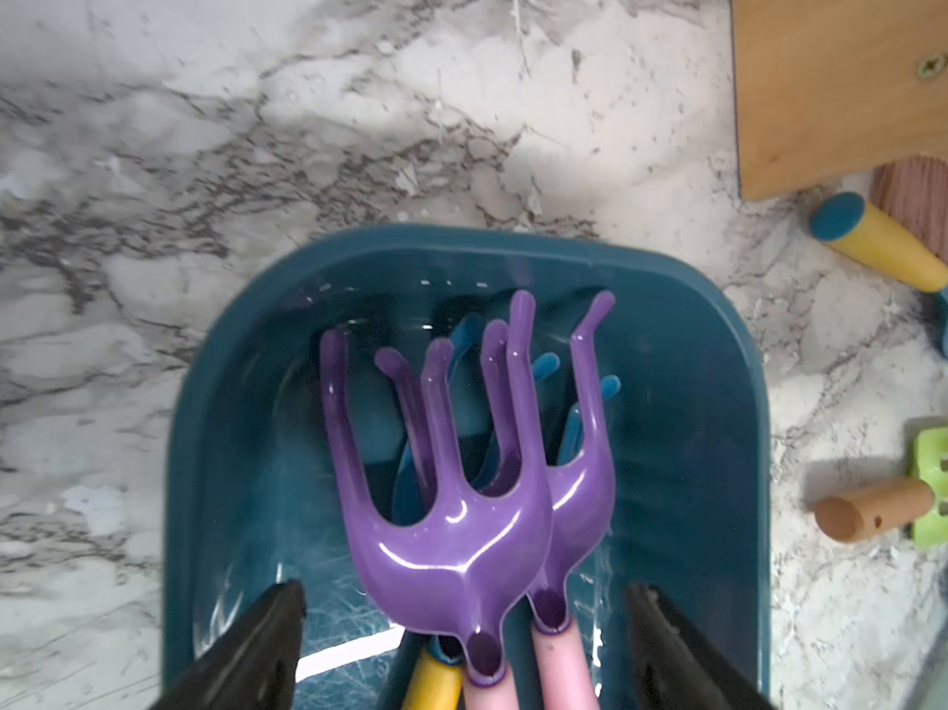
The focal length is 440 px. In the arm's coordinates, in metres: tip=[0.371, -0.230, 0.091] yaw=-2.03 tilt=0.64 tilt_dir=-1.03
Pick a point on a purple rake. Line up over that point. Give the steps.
Purple rake: pixel (452, 541)
Going straight down, the gripper lands at: (415, 549)
Gap right in the image ≈ 0.010 m
Gap up in the image ≈ 0.002 m
Image right, in the arm's axes = (cos(yaw), sin(yaw)) = (cos(-2.03), sin(-2.03)) = (-0.443, -0.896)
Image up, in the arm's axes = (-sin(yaw), cos(yaw)) = (0.896, -0.443)
Move = gap right × image right + gap up × image up = 0.010 × (-0.443, -0.896) + 0.002 × (0.896, -0.443) = (-0.003, -0.010) m
Goal = tip + move = (0.371, -0.230) + (-0.003, -0.010) = (0.368, -0.240) m
Length of the move = √((-0.003)² + (-0.010)²) = 0.010 m
Lined up before moving (within 0.02 m)? 0.010 < 0.02, so yes
